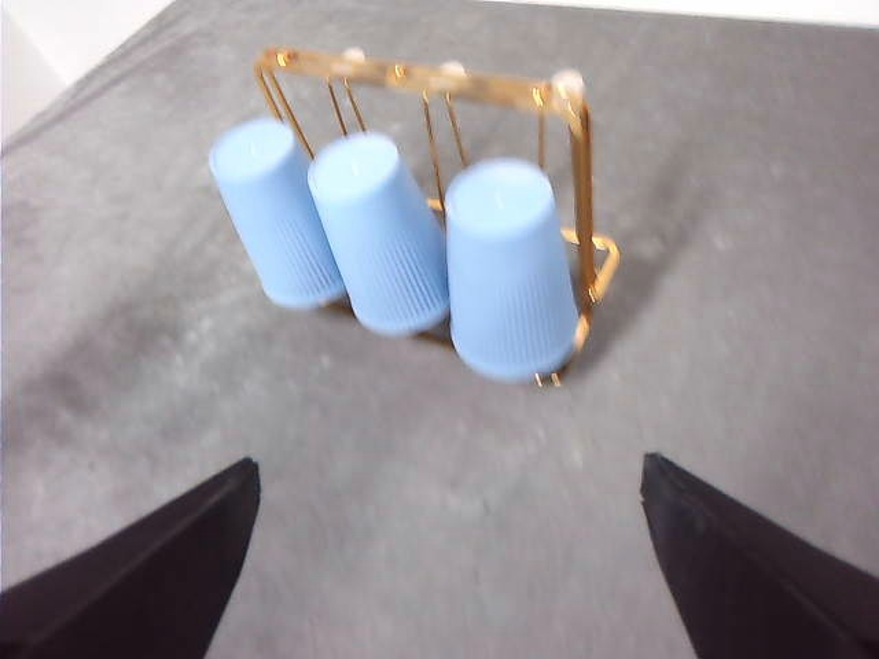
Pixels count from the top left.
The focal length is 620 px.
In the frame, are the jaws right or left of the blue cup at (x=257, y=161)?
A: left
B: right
B

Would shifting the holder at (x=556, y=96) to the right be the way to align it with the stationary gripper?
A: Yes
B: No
B

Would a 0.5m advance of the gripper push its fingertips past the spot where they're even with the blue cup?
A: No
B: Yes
B

